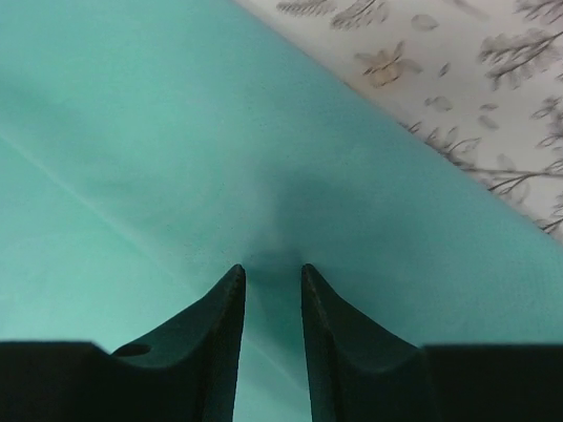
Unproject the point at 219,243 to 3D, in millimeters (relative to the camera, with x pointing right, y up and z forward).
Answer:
(-23, -12, 153)

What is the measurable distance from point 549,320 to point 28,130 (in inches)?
7.95

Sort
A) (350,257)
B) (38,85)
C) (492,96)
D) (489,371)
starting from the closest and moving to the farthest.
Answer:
(489,371), (492,96), (350,257), (38,85)

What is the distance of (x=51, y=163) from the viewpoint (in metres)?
0.167

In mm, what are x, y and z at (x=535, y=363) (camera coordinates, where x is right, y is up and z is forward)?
(20, -12, 33)

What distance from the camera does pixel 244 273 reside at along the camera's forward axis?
0.454 feet

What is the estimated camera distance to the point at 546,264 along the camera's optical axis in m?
0.125

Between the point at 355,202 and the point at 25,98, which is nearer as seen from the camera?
the point at 355,202

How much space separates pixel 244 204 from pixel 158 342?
0.075 m

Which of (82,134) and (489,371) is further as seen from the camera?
(82,134)

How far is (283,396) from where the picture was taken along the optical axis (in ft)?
0.514

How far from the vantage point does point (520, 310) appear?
128 mm

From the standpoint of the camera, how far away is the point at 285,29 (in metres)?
0.131

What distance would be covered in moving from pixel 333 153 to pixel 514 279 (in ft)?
0.226

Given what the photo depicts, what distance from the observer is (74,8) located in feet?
0.492

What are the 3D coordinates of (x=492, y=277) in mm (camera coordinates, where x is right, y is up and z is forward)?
(66, -21, 129)

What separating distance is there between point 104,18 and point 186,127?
0.049m

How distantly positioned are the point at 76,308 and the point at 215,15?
13.1 cm

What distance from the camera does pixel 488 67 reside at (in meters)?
0.118

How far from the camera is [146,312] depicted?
0.166 metres

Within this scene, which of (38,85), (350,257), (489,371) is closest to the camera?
(489,371)

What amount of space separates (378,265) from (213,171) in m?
0.066

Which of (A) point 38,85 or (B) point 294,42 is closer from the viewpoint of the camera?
(B) point 294,42
